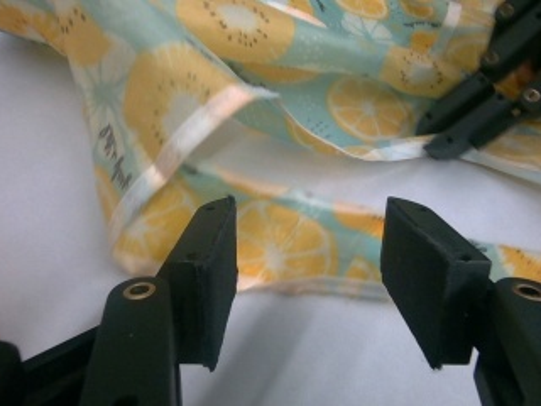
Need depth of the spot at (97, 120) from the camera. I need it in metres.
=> About 0.109m.
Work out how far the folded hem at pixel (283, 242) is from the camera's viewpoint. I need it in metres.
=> About 0.148m.
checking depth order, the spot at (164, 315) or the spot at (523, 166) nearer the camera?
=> The spot at (164, 315).
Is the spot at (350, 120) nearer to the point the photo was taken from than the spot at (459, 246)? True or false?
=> False.
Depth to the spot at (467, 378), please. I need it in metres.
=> About 0.129m.
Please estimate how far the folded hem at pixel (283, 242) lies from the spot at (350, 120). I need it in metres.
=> About 0.080m.
